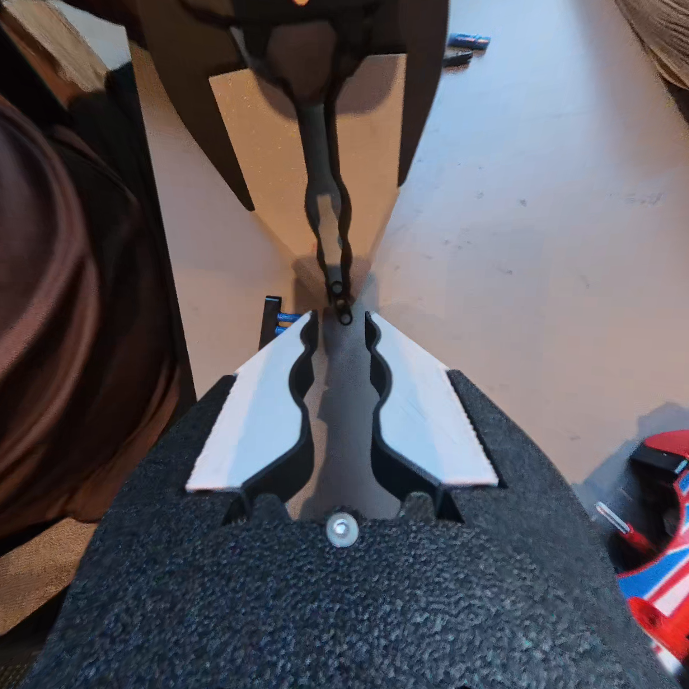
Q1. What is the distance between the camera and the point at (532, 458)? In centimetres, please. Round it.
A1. It's 7 cm away.

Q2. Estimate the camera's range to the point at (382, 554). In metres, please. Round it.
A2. It's 0.05 m away.

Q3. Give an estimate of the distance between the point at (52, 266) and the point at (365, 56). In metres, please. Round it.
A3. Straight line: 0.21 m.

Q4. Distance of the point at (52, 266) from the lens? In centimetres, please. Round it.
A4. 18 cm or so.

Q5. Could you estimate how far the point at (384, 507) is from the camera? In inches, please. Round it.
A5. The point at (384, 507) sits about 6 in away.

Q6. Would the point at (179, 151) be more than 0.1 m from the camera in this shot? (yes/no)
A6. yes

